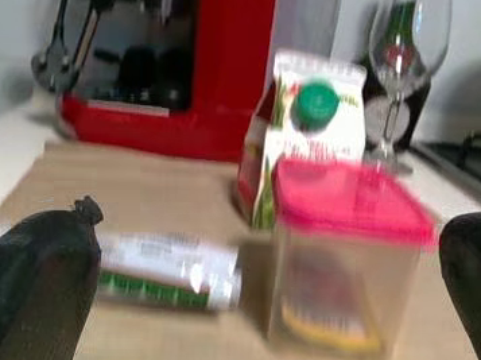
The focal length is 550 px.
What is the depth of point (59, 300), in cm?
7.9
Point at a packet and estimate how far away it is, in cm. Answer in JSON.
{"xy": [309, 116], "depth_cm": 32.6}
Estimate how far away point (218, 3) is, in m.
0.451
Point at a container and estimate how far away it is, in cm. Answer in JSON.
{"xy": [353, 233], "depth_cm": 19.4}
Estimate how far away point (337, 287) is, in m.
0.200
